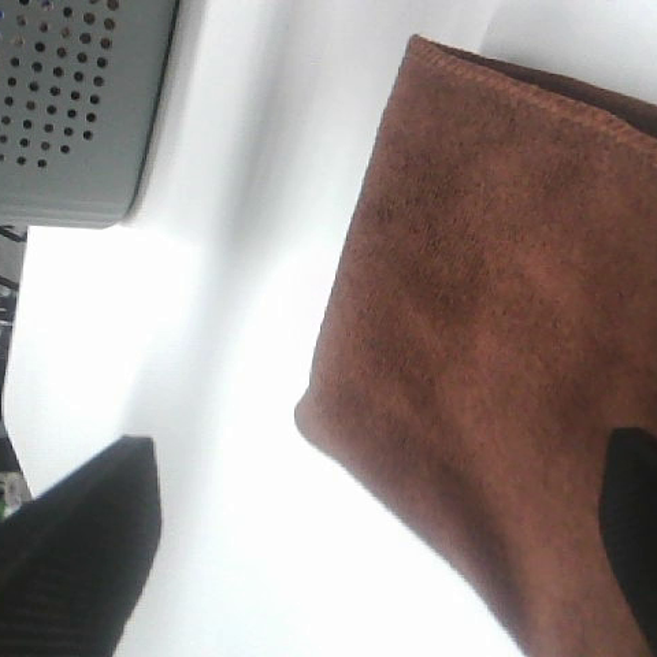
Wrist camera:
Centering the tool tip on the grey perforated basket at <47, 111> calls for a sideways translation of 15.2 cm to the left.
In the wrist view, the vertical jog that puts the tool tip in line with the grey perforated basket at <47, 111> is 4.1 cm up.
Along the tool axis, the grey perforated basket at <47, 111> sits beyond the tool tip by 24.3 cm.
